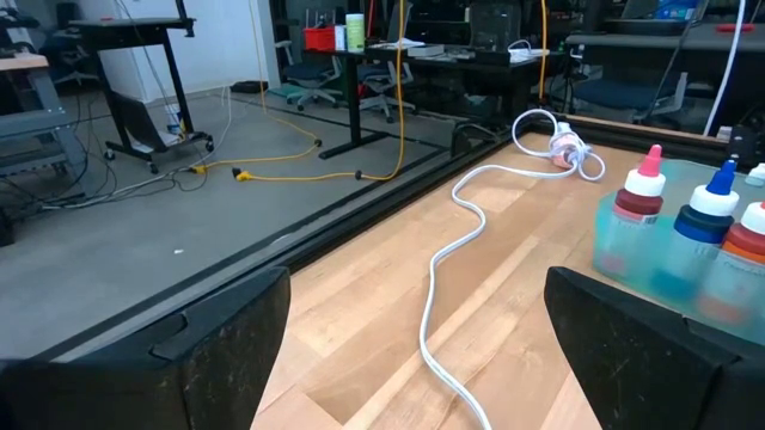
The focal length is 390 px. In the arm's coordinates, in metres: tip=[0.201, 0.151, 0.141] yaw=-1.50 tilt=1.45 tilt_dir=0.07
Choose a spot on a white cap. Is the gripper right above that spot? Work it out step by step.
White cap: pixel (715, 204)
Going straight down, the gripper lands: below the picture
Error right in the picture ≈ 0.241 m
Error up in the picture ≈ 0.175 m
Picture right, in the arm's axes = (cos(yaw), sin(yaw)) = (cos(-1.50), sin(-1.50)) = (0.071, -0.997)
Picture up, in the arm's axes = (-sin(yaw), cos(yaw)) = (0.997, 0.071)
Move = error right * picture right + error up * picture up = 0.241 * (0.071, -0.997) + 0.175 * (0.997, 0.071) = (0.192, -0.228) m
Target = tip + move = (0.201, 0.151) + (0.192, -0.228) = (0.393, -0.077) m
Distance to move = sqrt(0.192^2 + (-0.228)^2) = 0.298 m
Lined up (within 0.02 m)? 0.298 >= 0.02, so no
